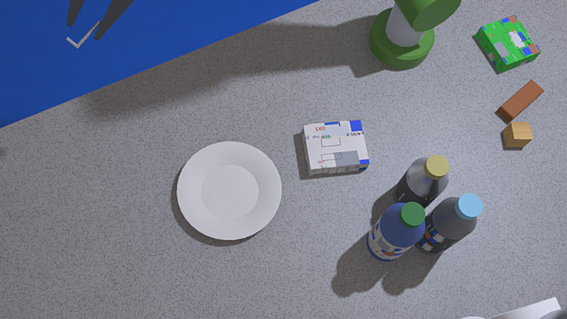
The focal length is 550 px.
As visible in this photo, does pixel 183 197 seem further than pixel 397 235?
Yes

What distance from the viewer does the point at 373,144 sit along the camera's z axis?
85.8 centimetres

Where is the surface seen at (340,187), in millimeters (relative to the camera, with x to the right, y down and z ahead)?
(85, 41, 827)

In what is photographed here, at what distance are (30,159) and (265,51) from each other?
401mm

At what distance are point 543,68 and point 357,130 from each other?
361 mm

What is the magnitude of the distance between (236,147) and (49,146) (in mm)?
279

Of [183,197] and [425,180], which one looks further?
[183,197]

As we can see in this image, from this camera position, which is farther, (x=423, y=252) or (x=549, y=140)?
(x=549, y=140)

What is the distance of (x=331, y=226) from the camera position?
0.802 meters

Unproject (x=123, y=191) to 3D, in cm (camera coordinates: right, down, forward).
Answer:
(-23.4, 4.7, 80.2)

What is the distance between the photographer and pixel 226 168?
82.2 centimetres

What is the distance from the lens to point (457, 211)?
0.667m

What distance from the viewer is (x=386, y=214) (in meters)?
0.703

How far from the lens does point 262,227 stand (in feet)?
2.553

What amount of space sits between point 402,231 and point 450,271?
0.516 ft

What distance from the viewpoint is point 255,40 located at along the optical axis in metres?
0.917

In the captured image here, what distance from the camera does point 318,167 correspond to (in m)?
0.807
